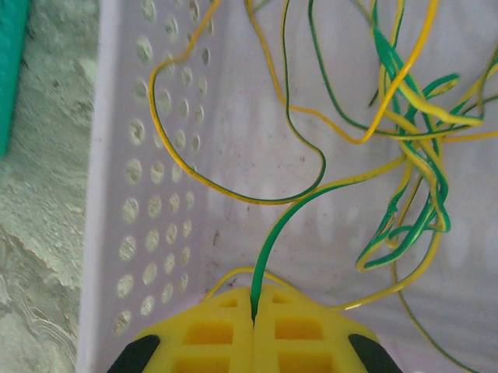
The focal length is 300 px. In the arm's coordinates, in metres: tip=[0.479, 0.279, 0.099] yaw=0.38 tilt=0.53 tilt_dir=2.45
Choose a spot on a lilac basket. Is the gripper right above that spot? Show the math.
Lilac basket: pixel (156, 194)
Where the gripper would land: (289, 254)
Gap right in the image: about -0.048 m
Gap up in the image: about 0.033 m
Image right, in the arm's axes = (cos(yaw), sin(yaw)) = (cos(0.38), sin(0.38)) = (0.929, 0.371)
Image up, in the arm's axes = (-sin(yaw), cos(yaw)) = (-0.371, 0.929)
Move = gap right * image right + gap up * image up = -0.048 * (0.929, 0.371) + 0.033 * (-0.371, 0.929) = (-0.057, 0.013) m
Target = tip + move = (0.479, 0.279) + (-0.057, 0.013) = (0.422, 0.292) m
Length of the move = sqrt((-0.057)^2 + 0.013^2) = 0.058 m
Lined up (within 0.02 m)? 0.058 >= 0.02, so no
